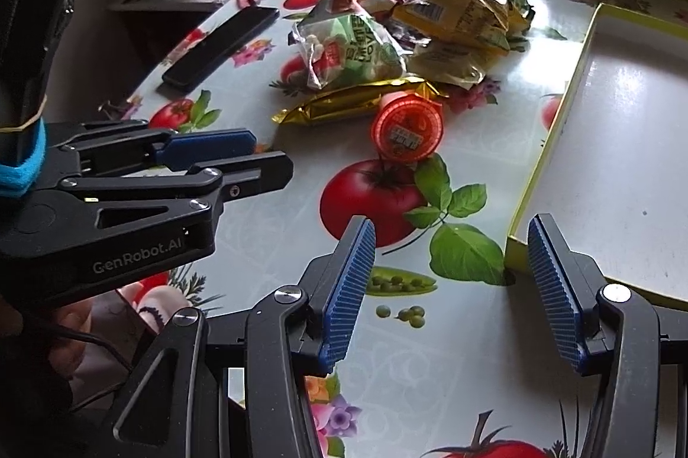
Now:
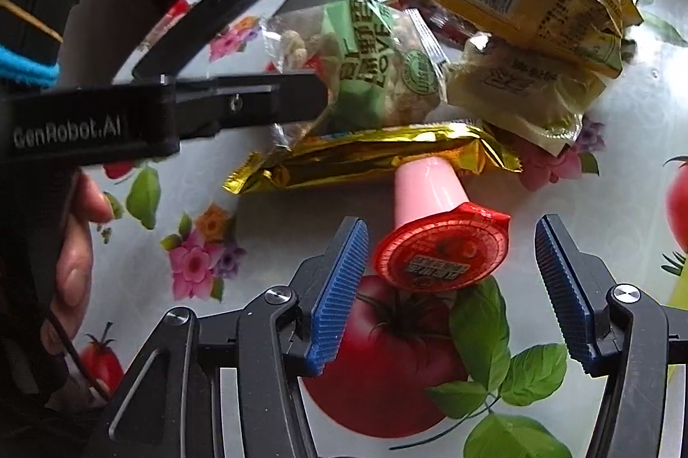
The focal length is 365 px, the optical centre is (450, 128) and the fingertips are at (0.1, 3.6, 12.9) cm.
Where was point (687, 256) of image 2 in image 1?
[548, 136]
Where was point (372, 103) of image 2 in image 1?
[363, 72]
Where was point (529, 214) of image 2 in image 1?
[455, 124]
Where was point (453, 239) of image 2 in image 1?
[413, 114]
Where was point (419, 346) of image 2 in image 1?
[396, 191]
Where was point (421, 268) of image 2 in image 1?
[397, 137]
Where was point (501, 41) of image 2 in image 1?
[435, 38]
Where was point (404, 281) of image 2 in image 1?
[388, 147]
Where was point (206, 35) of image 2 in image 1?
[225, 54]
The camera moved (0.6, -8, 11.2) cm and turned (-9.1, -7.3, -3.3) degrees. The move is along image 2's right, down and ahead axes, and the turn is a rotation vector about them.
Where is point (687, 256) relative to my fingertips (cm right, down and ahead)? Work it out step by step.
In image 1: (548, 136)
Lens distortion: too large to triangulate
Depth by eye ≈ 12.2 cm
Right of the camera ≈ 9.9 cm
Down from the camera ≈ 5.4 cm
Offset = (right, down, depth) − fingertips = (9.9, 5.4, 12.2) − (0.1, 3.6, 12.9) = (9.8, 1.8, -0.7) cm
Would closing now pinch that exact spot? no
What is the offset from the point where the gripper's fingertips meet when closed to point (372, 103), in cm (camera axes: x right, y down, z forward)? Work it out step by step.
In image 1: (363, 72)
Lens distortion: small
With the camera's turn undone = (363, 72) rotated by (9.1, 7.3, 3.3) degrees = (414, 9)
Parallax in y = 9 − 103 = -94 px
Pixels from centre = 9 − 128 = -119 px
Depth = (focal length × move down − pixels from centre × move ahead) ÷ parallax = (365 × (-8) − (-119) × 11.2) ÷ (-94) = (-2920 − (-1332.8)) ÷ (-94) = -1587.2 ÷ (-94) = 16.9 cm
Right of the camera = (x − centre x) × depth ÷ focal length = (372 − 450) × 16.9 ÷ 365 = -3.6 cm
Down from the camera = (y − centre y) × depth ÷ focal length = (103 − 128) × 16.9 ÷ 365 = -1.2 cm
Offset = (right, down, depth) − fingertips = (-3.6, -1.2, 16.9) − (0.1, 3.6, 12.9) = (-3.7, -4.8, 4.0) cm
Would closing now pinch that exact spot? no
